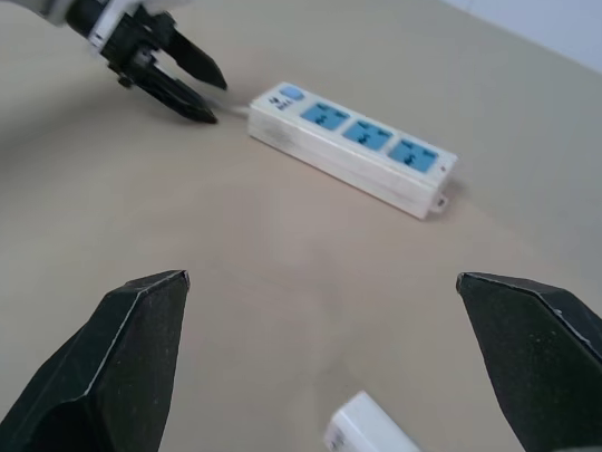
> From the camera's point of view, is point (584,371) or point (348,161) farther away?
[A] point (584,371)
[B] point (348,161)
[B]
> From point (348,161), how far is point (483,22)?
[A] 27.1 centimetres
[B] 51.4 centimetres
[B]
> From the camera, how far is point (362,425)?
[A] 5.0 centimetres
[B] 10.1 centimetres
[C] 20.5 centimetres
[C]
> Along the viewing direction, how far away is point (409,449)?
[A] 20.4 centimetres
[B] 3.3 centimetres
[C] 11.2 centimetres
[D] 6.1 centimetres
[A]
> Is point (483,22) further back in the scene than point (149,292)?
[A] Yes
[B] No
[A]
> What distance is point (242,134) from the camera at?
[A] 40.8 centimetres
[B] 23.1 centimetres
[A]
